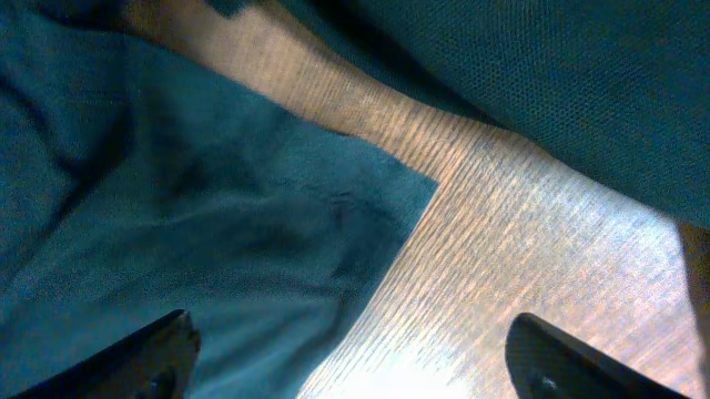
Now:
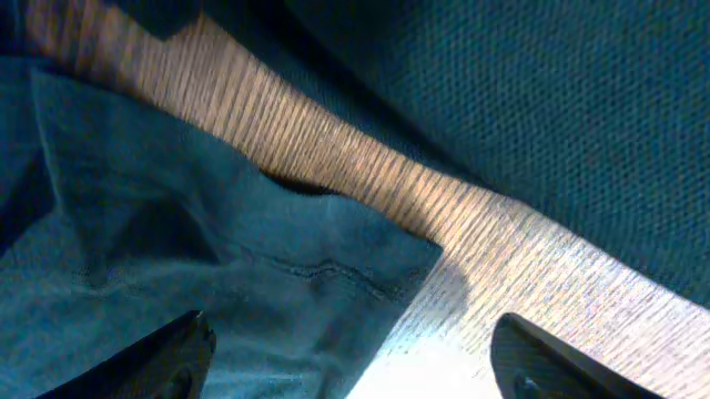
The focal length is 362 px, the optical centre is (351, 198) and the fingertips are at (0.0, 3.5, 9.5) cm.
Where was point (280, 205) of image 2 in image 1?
[314, 141]
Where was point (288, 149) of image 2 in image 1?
[320, 104]
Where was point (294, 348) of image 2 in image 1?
[317, 275]
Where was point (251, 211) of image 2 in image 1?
[292, 146]
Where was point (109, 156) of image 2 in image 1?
[181, 107]
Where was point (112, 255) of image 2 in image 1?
[180, 191]
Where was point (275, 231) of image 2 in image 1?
[310, 162]
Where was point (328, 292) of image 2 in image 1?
[346, 221]
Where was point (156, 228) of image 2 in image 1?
[214, 167]
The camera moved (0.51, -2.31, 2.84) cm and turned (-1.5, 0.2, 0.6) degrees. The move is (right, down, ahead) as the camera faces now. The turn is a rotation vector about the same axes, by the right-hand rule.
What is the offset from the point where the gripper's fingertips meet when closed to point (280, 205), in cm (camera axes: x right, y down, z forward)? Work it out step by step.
In image 1: (314, 141)
Lens distortion: small
With the camera's turn undone = (314, 141) rotated by (1.5, -0.2, -0.6) degrees = (312, 132)
Shift in y = 132 - 205 = -73 px
Pixels from centre = 132 - 198 = -66 px
Depth = (focal length × move down - pixels from centre × move ahead) / shift = (362 × (-2.31) - (-66) × 2.84) / (-73) = (-836.22 - (-187.44)) / (-73) = -648.78 / (-73) = 8.9 cm
Right of the camera = (x - centre x) × depth / focal length = (280 - 351) × 8.9 / 362 = -1.7 cm
Down from the camera = (y - centre y) × depth / focal length = (205 - 198) × 8.9 / 362 = 0.2 cm
From the fingertips = (right, down, depth) - fingertips = (-1.7, 0.2, 8.9) - (0.0, 3.5, 9.5) = (-1.7, -3.3, -0.6) cm
Between the fingers? no
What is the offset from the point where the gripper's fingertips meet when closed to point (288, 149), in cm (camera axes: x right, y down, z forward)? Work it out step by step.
In image 1: (320, 104)
Lens distortion: small
With the camera's turn undone = (320, 104) rotated by (1.5, -0.2, -0.6) degrees = (317, 94)
Shift in y = 94 - 149 = -55 px
Pixels from centre = 94 - 198 = -104 px
Depth = (focal length × move down - pixels from centre × move ahead) / shift = (362 × (-2.31) - (-104) × 2.84) / (-55) = (-836.22 - (-295.36)) / (-55) = -540.86 / (-55) = 9.8 cm
Right of the camera = (x - centre x) × depth / focal length = (288 - 351) × 9.8 / 362 = -1.7 cm
Down from the camera = (y - centre y) × depth / focal length = (149 - 198) × 9.8 / 362 = -1.3 cm
From the fingertips = (right, down, depth) - fingertips = (-1.7, -1.3, 9.8) - (0.0, 3.5, 9.5) = (-1.7, -4.8, 0.3) cm
Between the fingers? no
